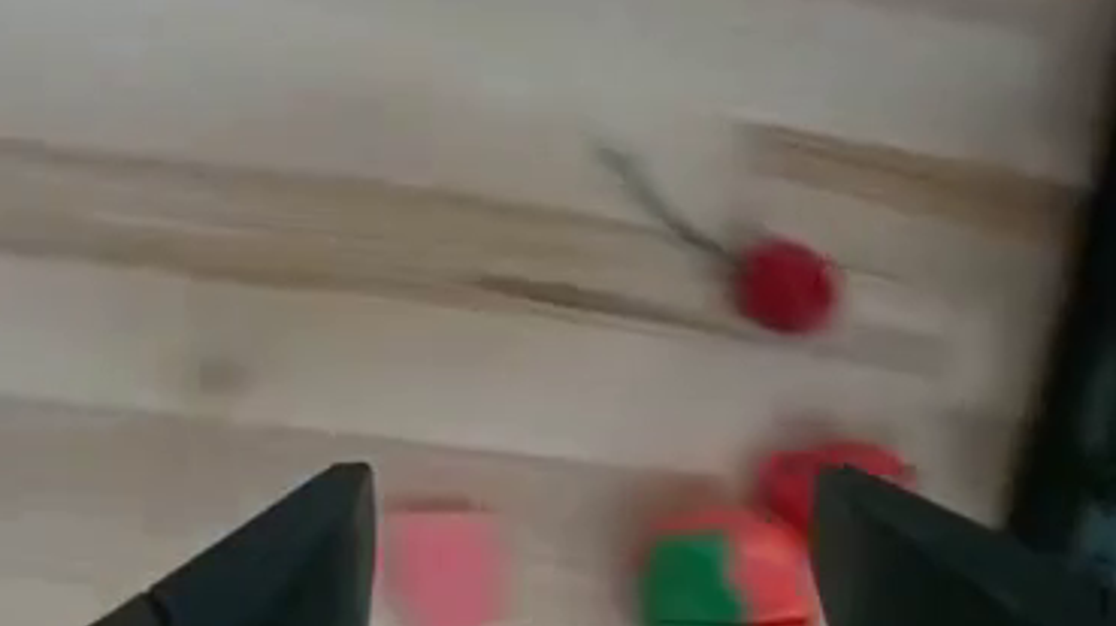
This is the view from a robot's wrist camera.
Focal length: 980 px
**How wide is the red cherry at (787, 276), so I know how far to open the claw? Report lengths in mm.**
Around 24 millimetres, I'd say.

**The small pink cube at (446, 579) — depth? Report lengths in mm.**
The camera is 239 millimetres from the small pink cube at (446, 579).

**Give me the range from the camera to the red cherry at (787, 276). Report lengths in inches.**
Approximately 9.2 inches.

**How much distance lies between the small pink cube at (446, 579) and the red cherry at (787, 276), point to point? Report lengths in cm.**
~11.0 centimetres

